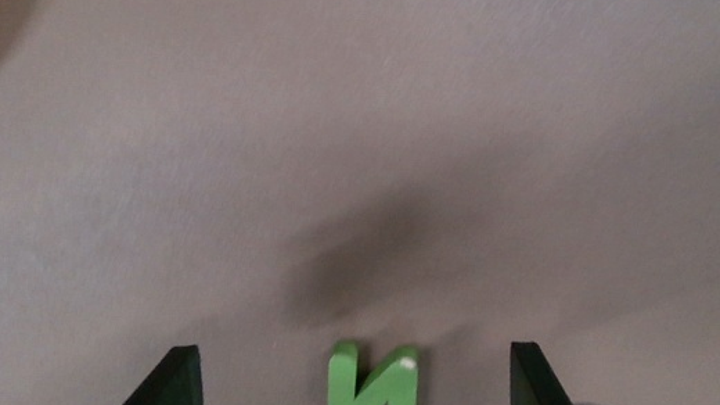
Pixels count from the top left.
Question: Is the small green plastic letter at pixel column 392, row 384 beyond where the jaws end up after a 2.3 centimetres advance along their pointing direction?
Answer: Nope.

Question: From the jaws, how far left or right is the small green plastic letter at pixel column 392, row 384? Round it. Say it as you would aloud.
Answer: Right by one centimetre.

